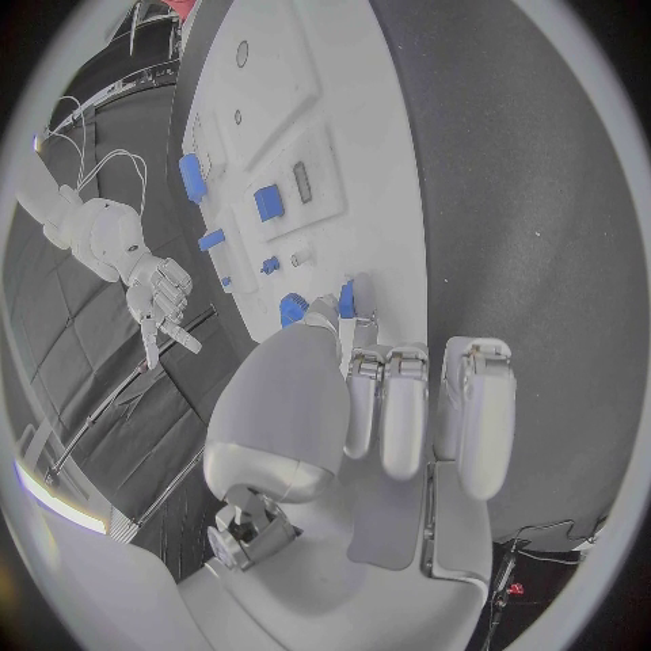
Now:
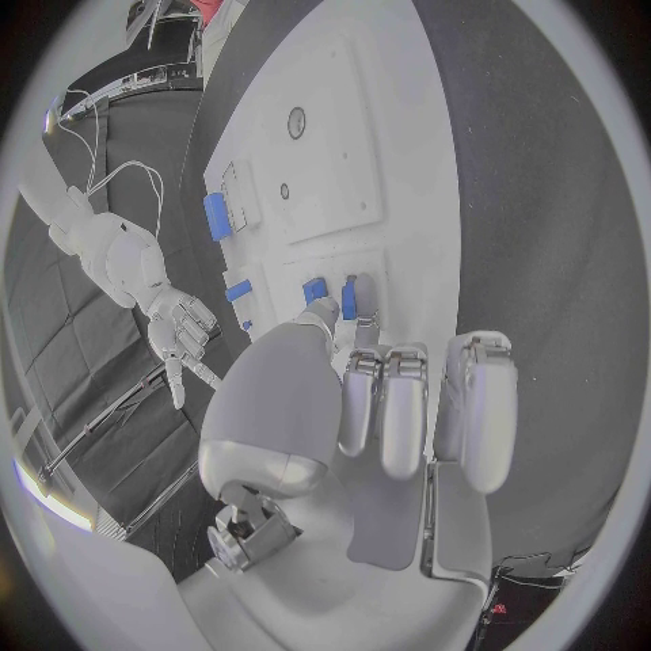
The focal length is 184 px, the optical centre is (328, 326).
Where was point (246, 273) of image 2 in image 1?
[219, 222]
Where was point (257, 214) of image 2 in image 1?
[221, 156]
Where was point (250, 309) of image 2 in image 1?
[227, 263]
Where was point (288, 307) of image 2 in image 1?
[255, 241]
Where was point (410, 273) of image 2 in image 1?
[355, 138]
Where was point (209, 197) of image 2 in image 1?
[183, 159]
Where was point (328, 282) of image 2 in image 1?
[281, 187]
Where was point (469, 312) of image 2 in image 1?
[434, 161]
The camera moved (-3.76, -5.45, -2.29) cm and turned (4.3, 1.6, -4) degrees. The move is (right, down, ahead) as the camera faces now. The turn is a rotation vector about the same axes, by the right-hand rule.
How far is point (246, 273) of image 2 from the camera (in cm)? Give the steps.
In image 1: (219, 222)
Lens distortion: too large to triangulate
Depth by eye ≈ 26.5 cm
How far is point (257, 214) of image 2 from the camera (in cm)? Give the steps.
In image 1: (221, 156)
Lens distortion: too large to triangulate
Depth by eye ≈ 20.2 cm
